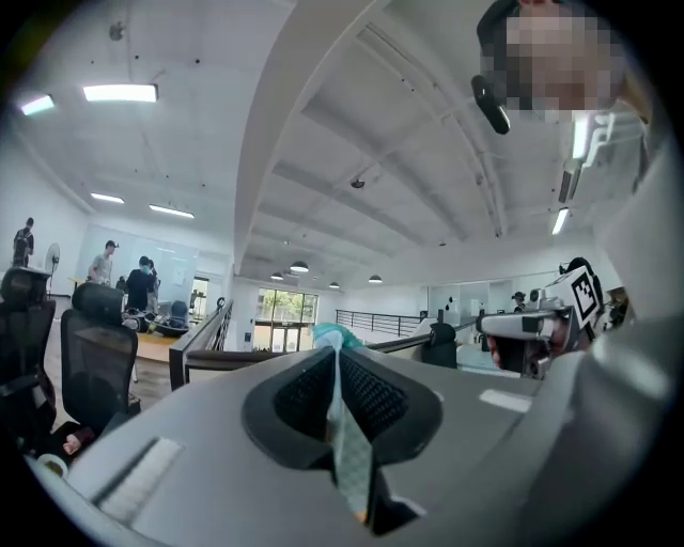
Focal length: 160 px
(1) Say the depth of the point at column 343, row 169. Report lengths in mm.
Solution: 2803 mm.
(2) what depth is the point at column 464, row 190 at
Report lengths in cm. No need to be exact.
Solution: 273 cm.
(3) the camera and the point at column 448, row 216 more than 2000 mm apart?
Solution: Yep.
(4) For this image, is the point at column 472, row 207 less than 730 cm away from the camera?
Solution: Yep.
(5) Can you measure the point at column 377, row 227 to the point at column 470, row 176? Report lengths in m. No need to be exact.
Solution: 2.98 m.
